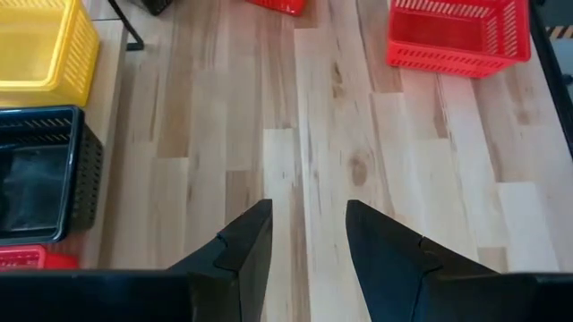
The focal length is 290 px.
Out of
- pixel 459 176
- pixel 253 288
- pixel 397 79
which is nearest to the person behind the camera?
pixel 253 288

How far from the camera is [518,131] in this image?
34.8 cm

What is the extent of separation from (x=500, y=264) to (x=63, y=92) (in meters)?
0.472

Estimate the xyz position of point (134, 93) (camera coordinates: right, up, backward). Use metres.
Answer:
(-0.196, 0.090, -0.367)

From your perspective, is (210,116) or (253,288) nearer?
(253,288)

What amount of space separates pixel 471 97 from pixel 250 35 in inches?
11.70

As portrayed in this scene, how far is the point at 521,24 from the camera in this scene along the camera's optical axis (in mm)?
328

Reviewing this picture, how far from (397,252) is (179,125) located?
1.098 feet

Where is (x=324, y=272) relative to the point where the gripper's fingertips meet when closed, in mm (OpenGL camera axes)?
(28, -96, -197)

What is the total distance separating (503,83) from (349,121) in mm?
207

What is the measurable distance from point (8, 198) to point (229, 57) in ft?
0.913

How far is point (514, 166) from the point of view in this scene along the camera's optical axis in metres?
0.337

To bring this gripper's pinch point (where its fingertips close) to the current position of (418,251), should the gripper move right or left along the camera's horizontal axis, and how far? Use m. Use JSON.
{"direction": "right", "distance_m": 0.020}

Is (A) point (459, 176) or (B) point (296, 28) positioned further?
(B) point (296, 28)

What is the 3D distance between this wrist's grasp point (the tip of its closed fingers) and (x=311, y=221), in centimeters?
21.7

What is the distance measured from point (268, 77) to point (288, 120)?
0.066 metres

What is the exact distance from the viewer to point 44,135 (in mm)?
277

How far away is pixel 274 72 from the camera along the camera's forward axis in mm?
374

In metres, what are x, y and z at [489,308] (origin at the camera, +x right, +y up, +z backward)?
(0.030, -0.022, -0.043)

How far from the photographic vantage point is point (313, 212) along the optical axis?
324mm

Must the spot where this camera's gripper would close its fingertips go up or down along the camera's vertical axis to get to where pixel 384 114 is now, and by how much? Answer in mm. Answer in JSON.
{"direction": "up", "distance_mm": 79}

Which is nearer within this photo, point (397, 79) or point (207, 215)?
point (207, 215)

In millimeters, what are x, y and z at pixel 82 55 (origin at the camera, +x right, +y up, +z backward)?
(-211, 112, -294)

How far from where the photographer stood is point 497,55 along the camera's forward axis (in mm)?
313

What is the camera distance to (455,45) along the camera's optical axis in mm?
381

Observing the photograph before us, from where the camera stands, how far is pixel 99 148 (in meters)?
0.284

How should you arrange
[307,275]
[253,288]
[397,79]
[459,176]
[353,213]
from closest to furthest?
[253,288]
[353,213]
[307,275]
[459,176]
[397,79]
